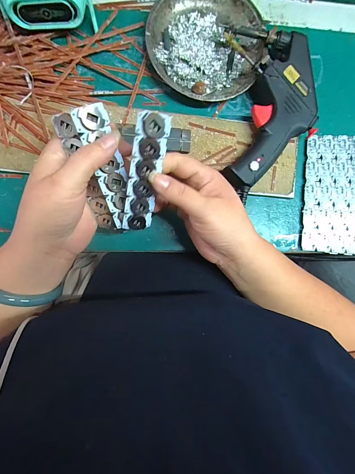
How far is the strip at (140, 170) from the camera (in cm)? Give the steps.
Edge pixels: (156, 111), (136, 229)
Physical size: about 10.6 cm
Size in the image = sqrt((156 - 136)^2 + (229 - 111)^2) = 120 px
Focal length: about 240 px
Distance from the camera = focal length * physical size / size in the image = 240 * 10.6 / 120 = 21.2 cm
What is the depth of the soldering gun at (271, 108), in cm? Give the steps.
Edge pixels: (248, 28), (245, 204)
Physical size: about 21.1 cm
Size in the image = sqrt((248 - 245)^2 + (204 - 28)^2) = 176 px
Distance from the camera = focal length * physical size / size in the image = 240 * 21.1 / 176 = 28.8 cm
